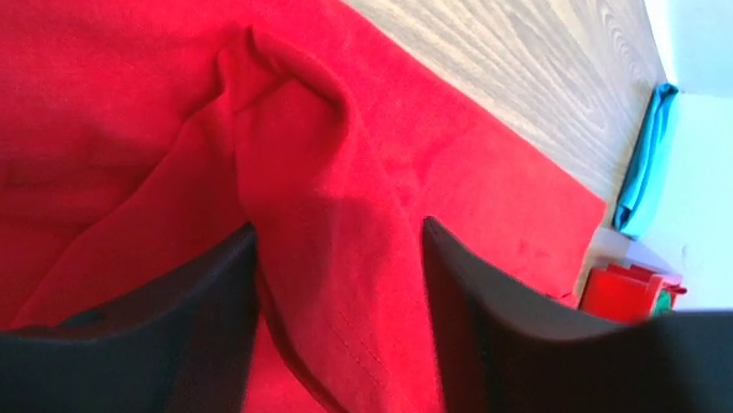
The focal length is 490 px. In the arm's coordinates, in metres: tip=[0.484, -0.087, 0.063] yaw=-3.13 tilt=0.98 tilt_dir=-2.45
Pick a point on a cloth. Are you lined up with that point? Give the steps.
Cloth: at (170, 91)
Spot straight below the gripper: (341, 225)
Gap right in the picture: about -0.031 m
Gap up in the picture: about 0.042 m
Picture right, in the arm's axes = (cos(yaw), sin(yaw)) = (cos(-3.13), sin(-3.13)) = (-1.000, -0.012)
Picture up, in the arm's axes = (-sin(yaw), cos(yaw)) = (0.012, -1.000)
Move = gap right * picture right + gap up * picture up = -0.031 * (-1.000, -0.012) + 0.042 * (0.012, -1.000) = (0.032, -0.042) m
Goal = tip + move = (0.484, -0.087) + (0.032, -0.042) = (0.516, -0.129) m
Length of the move = sqrt(0.032^2 + (-0.042)^2) = 0.053 m
Lined up (within 0.02 m)? 0.053 >= 0.02, so no
